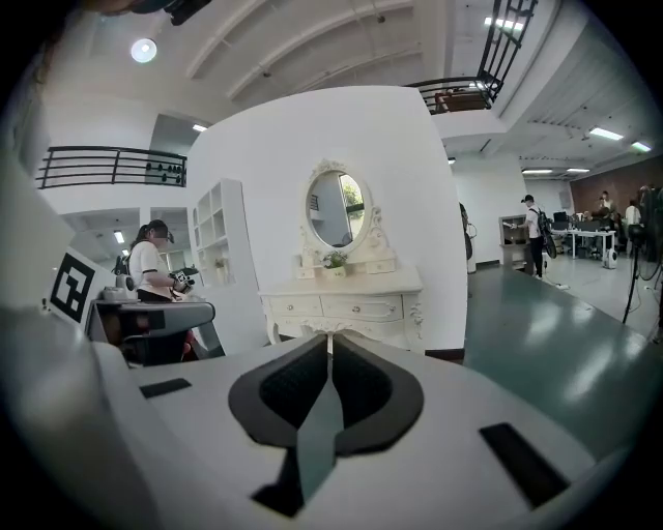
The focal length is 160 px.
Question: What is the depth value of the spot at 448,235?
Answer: 82.9 centimetres.

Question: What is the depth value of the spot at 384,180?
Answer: 93.2 centimetres.

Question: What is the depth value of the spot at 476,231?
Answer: 236.6 centimetres.

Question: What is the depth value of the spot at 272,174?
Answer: 130.5 centimetres.

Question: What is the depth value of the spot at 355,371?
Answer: 8.2 centimetres.

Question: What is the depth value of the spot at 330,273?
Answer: 92.1 centimetres.

